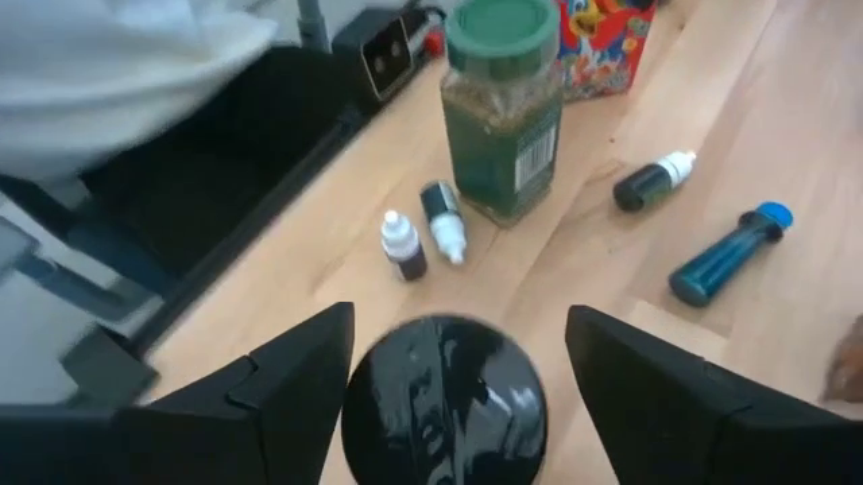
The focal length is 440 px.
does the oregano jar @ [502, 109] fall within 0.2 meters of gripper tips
Yes
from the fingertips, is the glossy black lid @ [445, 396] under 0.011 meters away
No
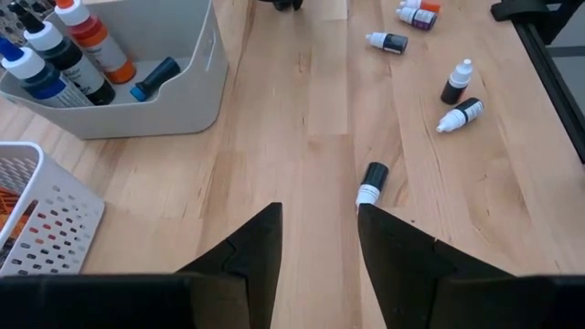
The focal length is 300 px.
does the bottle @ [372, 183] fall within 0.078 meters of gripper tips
No
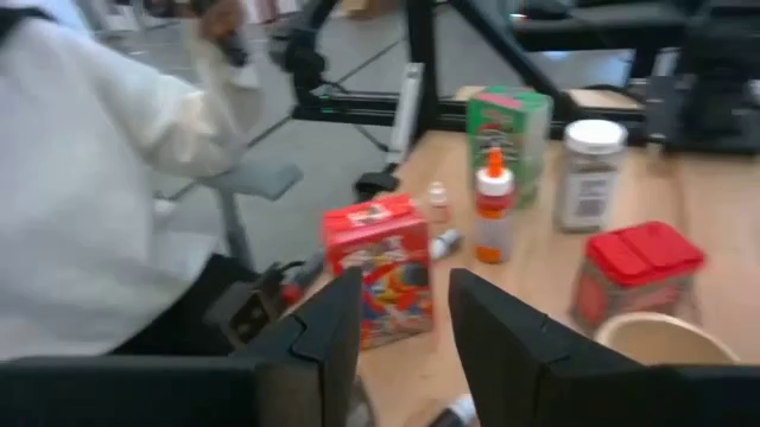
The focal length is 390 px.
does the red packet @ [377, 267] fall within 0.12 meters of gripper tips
No
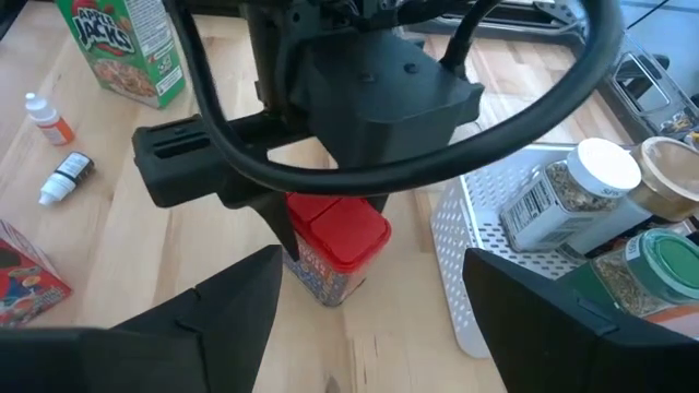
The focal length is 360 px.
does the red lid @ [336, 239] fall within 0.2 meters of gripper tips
Yes
